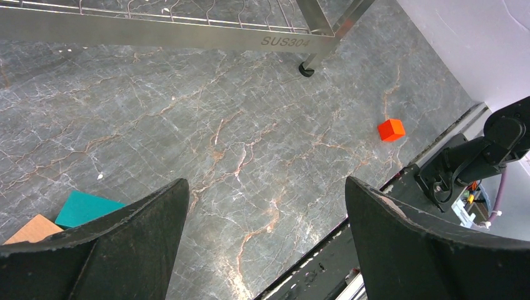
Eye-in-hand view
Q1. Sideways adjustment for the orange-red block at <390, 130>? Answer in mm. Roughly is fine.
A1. 183 millimetres right.

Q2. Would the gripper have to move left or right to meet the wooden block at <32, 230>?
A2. Left.

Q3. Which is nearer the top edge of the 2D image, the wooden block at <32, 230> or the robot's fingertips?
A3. The robot's fingertips.

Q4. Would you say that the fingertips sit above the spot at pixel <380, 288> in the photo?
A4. Yes.

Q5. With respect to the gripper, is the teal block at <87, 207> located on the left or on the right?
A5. Left.

